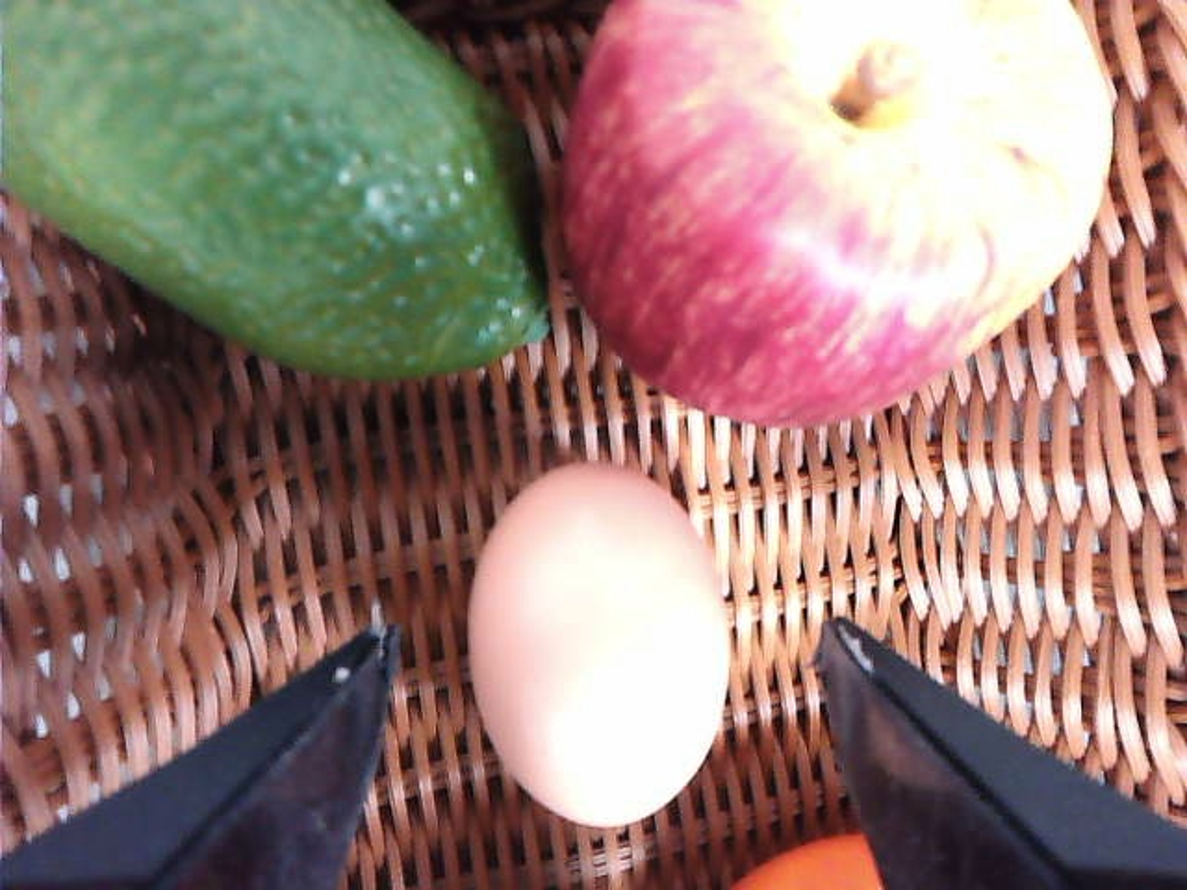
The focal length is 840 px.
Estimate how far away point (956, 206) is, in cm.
9.3
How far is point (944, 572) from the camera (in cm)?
16.6
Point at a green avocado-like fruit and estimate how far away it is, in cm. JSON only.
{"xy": [286, 165], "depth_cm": 9.7}
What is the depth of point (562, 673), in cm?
12.6
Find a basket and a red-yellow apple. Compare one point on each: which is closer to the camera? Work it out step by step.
Basket: at (216, 508), depth ≈ 14.7 cm
Red-yellow apple: at (822, 193), depth ≈ 9.0 cm
Compare the depths: 9.0 < 14.7
Closer to the camera: red-yellow apple
